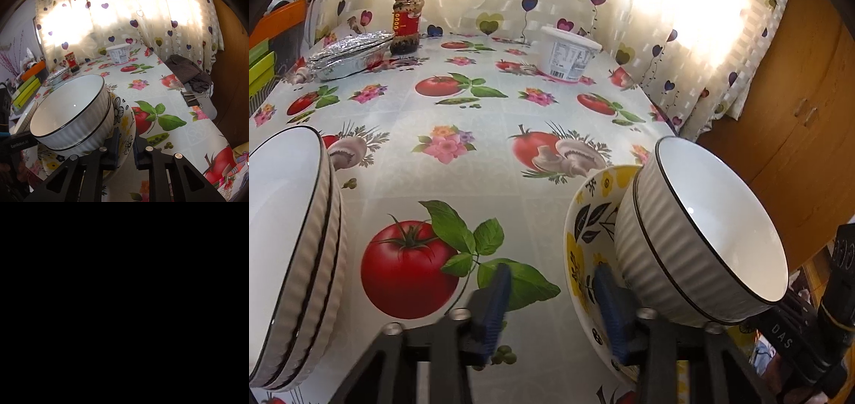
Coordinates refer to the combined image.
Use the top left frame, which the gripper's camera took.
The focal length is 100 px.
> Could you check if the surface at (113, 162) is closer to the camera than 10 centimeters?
Yes.
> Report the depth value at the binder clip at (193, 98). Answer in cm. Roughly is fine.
17 centimeters.
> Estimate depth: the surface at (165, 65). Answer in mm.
294 millimeters.
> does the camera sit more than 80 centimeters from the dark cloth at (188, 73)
No.
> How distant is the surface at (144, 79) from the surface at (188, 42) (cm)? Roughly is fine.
67 centimeters.
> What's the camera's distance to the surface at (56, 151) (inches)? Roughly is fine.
3 inches.
